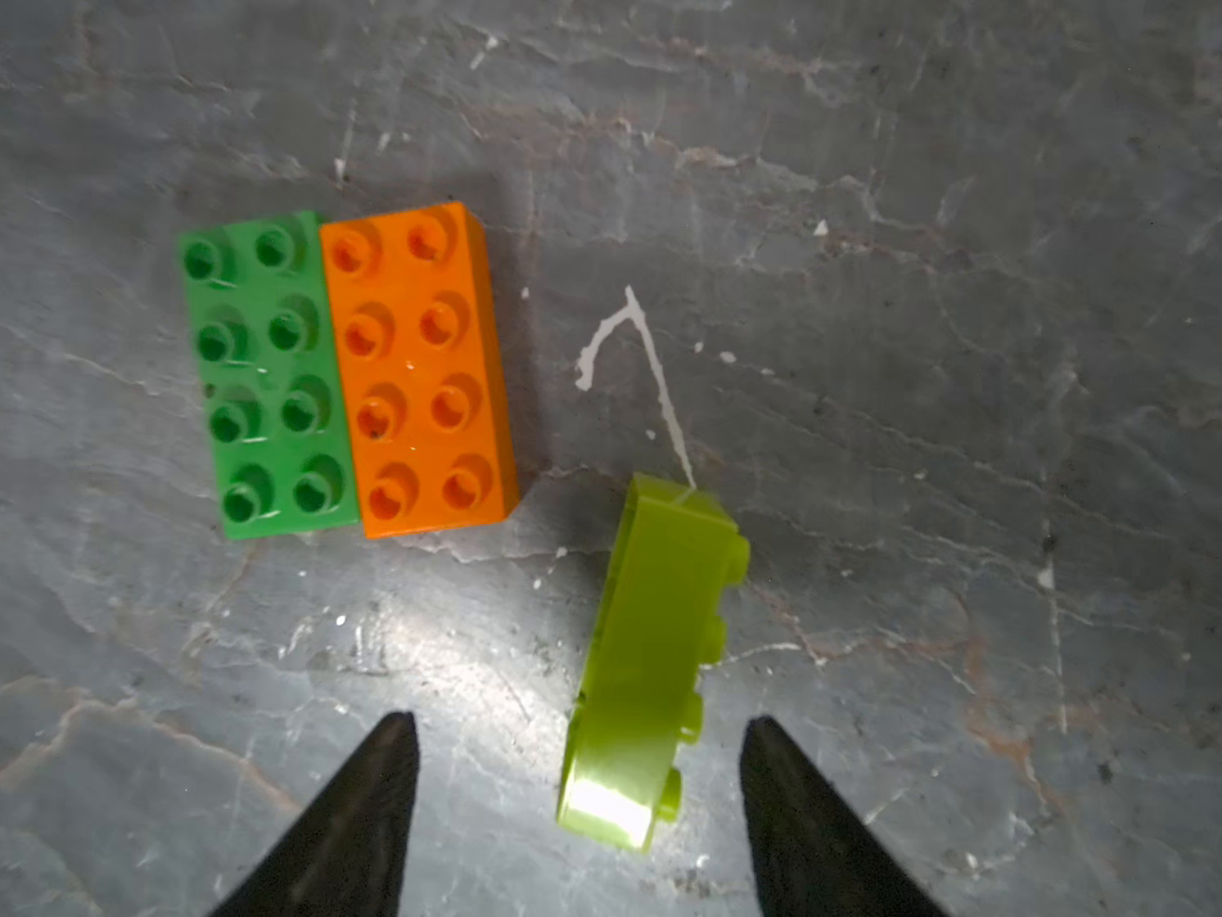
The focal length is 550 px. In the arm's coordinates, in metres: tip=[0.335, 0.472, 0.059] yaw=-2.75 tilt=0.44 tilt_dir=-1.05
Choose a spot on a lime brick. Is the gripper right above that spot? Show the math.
Lime brick: at (655, 641)
Spot straight below the gripper: (596, 708)
Gap right in the image ≈ 0.011 m
Gap up in the image ≈ 0.013 m
Image right, in the arm's axes = (cos(yaw), sin(yaw)) = (cos(-2.75), sin(-2.75)) = (-0.924, -0.382)
Image up, in the arm's axes = (-sin(yaw), cos(yaw)) = (0.382, -0.924)
Move = gap right · image right + gap up · image up = 0.011 · (-0.924, -0.382) + 0.013 · (0.382, -0.924) = (-0.005, -0.016) m
Goal = tip + move = (0.335, 0.472) + (-0.005, -0.016) = (0.330, 0.456) m
Distance to move = √((-0.005)² + (-0.016)²) = 0.017 m
Lined up (within 0.02 m)? 0.017 < 0.02, so yes
